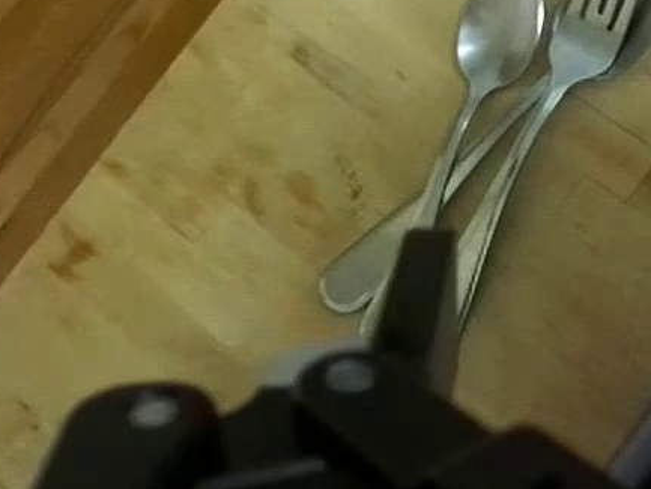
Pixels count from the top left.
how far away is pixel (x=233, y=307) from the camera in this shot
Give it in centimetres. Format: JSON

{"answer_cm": 47.0}

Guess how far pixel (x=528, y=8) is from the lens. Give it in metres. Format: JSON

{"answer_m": 0.426}

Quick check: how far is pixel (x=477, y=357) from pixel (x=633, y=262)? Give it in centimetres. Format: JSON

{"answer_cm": 7.0}

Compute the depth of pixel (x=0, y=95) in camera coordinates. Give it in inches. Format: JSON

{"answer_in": 67.5}

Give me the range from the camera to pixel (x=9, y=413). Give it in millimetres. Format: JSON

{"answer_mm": 503}

